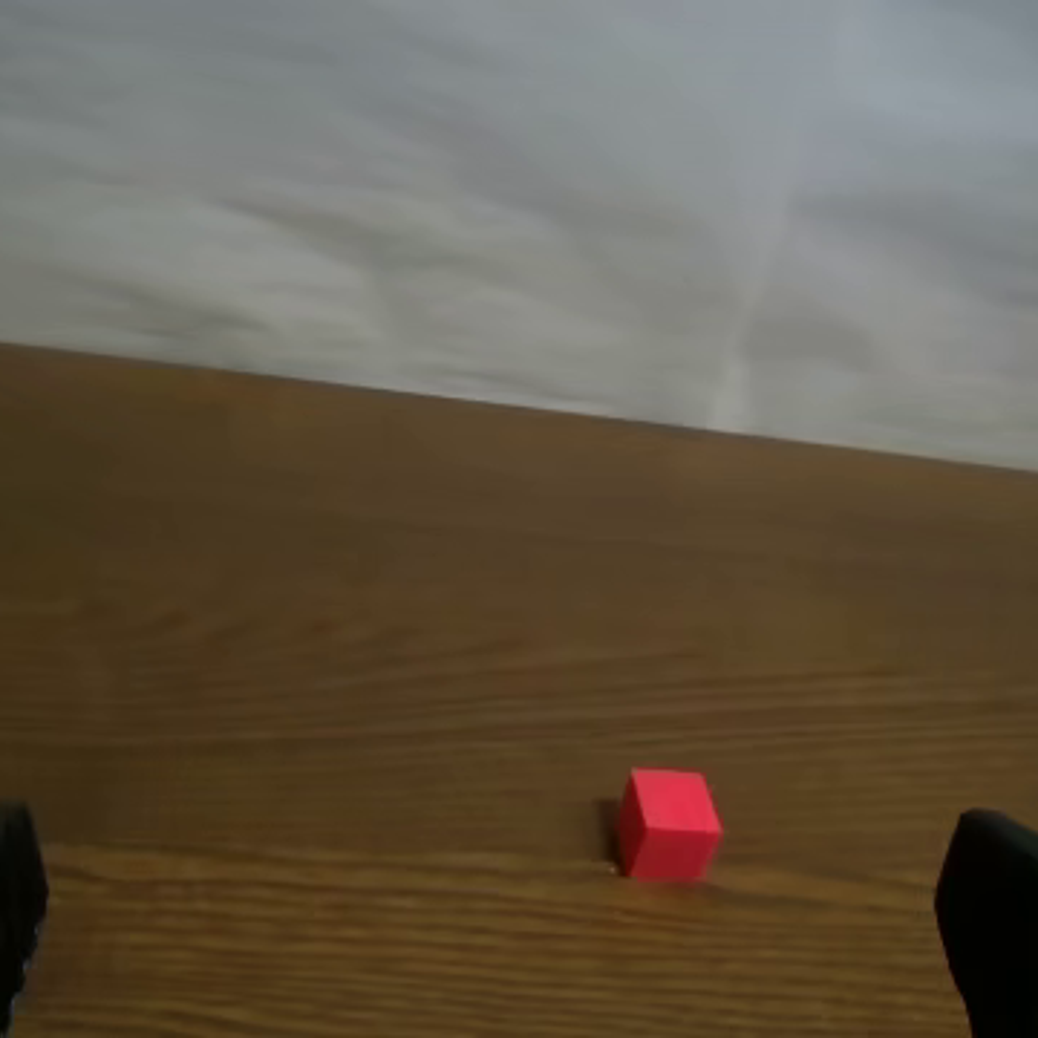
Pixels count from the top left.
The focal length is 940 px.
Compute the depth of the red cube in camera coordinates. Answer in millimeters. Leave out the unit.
308
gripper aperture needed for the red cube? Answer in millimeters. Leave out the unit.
34
